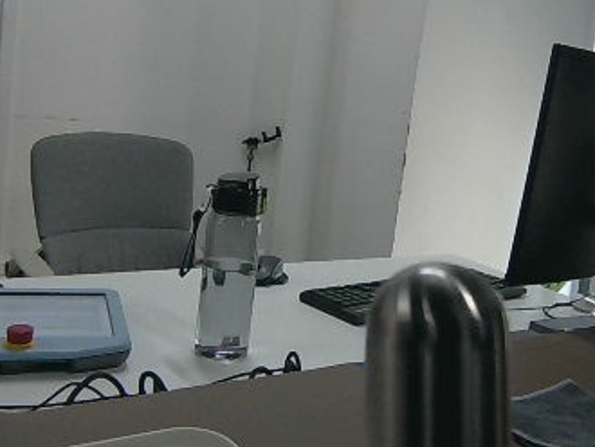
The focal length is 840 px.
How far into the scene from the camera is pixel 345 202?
2676 mm

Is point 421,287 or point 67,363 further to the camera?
point 67,363

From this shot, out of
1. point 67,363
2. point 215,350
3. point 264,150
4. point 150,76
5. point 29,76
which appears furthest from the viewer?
point 264,150

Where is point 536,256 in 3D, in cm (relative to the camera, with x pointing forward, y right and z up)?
(108.8, 31.5, -4.5)

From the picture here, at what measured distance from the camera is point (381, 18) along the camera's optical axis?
2.532 meters

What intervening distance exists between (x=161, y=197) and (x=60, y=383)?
139.0 cm

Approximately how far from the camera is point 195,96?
112.41 inches

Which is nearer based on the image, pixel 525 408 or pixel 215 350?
pixel 525 408

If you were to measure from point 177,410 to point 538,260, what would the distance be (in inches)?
23.15

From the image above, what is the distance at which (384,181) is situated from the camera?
8.333 ft

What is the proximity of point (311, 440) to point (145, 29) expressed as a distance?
2.254 meters

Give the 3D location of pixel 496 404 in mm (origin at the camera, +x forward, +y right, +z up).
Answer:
(112, 27, -24)

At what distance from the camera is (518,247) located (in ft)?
3.485

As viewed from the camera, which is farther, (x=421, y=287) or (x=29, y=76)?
(x=29, y=76)

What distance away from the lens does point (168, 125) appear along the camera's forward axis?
2.825m

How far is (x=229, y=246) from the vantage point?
1071 mm

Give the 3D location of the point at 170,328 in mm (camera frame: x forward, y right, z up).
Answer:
(1185, -173, -144)

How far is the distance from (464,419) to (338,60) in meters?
2.638

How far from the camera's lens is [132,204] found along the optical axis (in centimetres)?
228.9

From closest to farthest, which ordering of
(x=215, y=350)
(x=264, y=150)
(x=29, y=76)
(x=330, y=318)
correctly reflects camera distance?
1. (x=215, y=350)
2. (x=330, y=318)
3. (x=29, y=76)
4. (x=264, y=150)

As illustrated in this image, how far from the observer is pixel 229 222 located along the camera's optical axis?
1.062 m

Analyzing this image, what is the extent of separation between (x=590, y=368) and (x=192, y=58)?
2.168 metres

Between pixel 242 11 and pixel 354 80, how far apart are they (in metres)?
0.521
